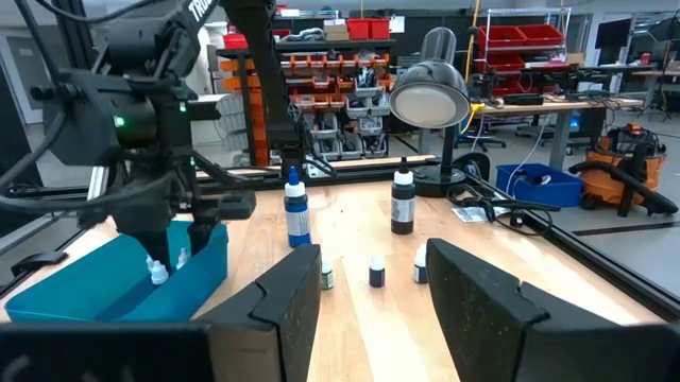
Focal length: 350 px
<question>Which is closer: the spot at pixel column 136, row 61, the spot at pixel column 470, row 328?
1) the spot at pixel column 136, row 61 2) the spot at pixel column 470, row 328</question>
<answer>2) the spot at pixel column 470, row 328</answer>
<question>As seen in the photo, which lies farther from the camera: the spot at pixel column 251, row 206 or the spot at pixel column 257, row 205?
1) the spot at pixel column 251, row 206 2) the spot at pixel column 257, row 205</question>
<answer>2) the spot at pixel column 257, row 205</answer>
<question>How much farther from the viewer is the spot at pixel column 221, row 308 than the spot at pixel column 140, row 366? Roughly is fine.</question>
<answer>27mm</answer>
